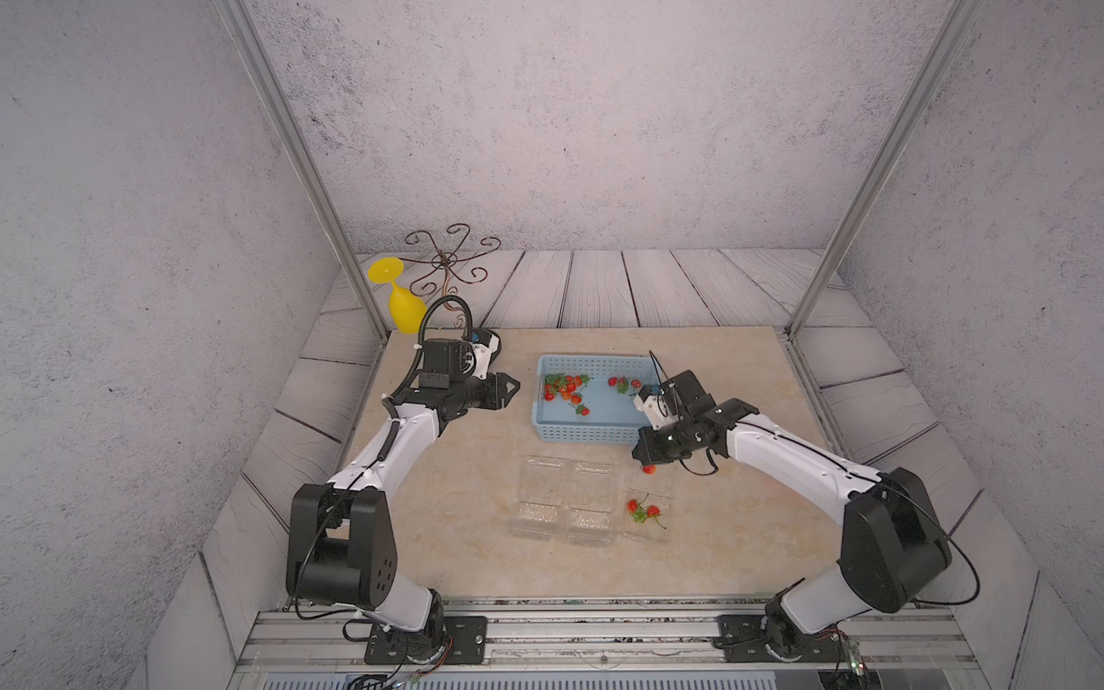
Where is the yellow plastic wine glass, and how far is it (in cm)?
(403, 306), 95.4 cm
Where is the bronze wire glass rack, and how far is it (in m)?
(447, 261), 0.939 m
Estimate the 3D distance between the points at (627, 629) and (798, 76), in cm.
104.8
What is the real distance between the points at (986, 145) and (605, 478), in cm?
87.4
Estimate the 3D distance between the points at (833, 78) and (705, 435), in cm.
71.7
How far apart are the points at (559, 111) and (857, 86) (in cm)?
56.0
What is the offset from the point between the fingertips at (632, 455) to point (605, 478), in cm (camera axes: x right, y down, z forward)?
-4.7, 6.6, 7.6
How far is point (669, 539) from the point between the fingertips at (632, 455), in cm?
17.4
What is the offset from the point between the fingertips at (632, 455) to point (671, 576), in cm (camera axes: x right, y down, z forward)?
6.7, 21.8, -4.6
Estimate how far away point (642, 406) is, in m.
0.821
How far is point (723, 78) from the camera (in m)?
0.801
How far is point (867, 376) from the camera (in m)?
0.980
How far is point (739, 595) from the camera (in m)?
0.809
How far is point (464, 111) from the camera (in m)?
0.841
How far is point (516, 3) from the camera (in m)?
0.718
